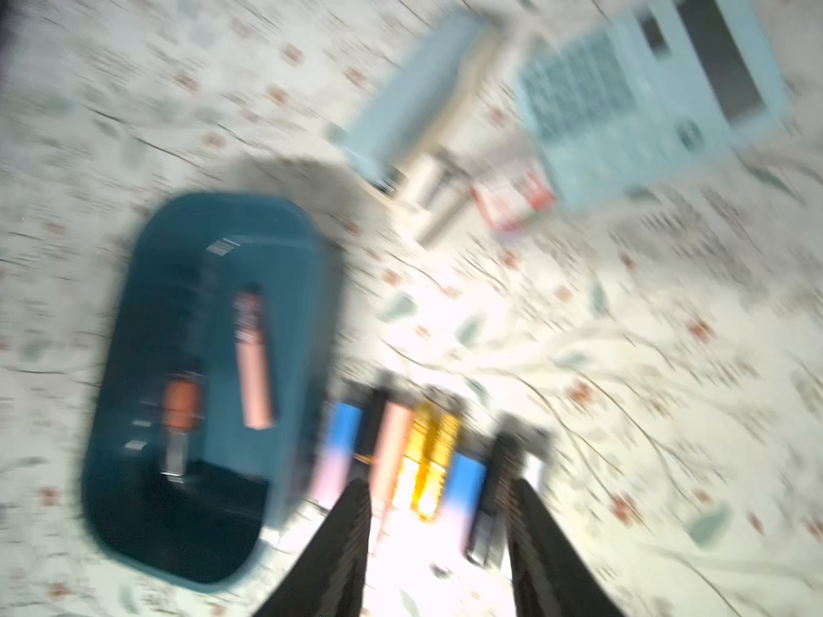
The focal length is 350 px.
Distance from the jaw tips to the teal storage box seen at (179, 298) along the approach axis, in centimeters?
19.6 cm
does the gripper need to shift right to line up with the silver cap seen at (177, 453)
no
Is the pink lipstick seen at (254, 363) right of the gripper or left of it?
left
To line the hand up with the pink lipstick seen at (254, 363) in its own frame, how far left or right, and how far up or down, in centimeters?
left: 15.7 cm and down: 8.2 cm
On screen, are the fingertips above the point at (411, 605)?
yes
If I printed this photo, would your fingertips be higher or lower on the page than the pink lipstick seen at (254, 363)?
lower
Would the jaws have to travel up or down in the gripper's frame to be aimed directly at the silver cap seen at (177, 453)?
down
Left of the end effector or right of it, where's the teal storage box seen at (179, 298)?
left
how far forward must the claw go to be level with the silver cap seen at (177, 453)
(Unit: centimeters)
13.8 cm
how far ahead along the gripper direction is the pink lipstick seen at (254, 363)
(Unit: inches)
6.7 in
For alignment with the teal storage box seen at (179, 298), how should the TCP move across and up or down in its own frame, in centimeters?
left: 22.3 cm and down: 4.0 cm
